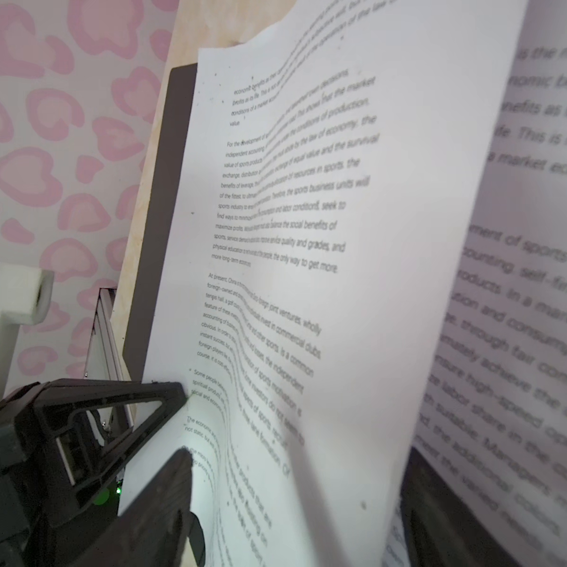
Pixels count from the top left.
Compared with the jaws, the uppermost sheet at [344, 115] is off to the right.
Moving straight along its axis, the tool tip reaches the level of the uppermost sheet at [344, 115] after 57 millimeters.
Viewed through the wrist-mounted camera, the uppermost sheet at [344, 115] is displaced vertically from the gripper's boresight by 87 millimeters up.
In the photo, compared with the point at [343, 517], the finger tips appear higher.
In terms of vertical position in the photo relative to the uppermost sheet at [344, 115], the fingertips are further down.
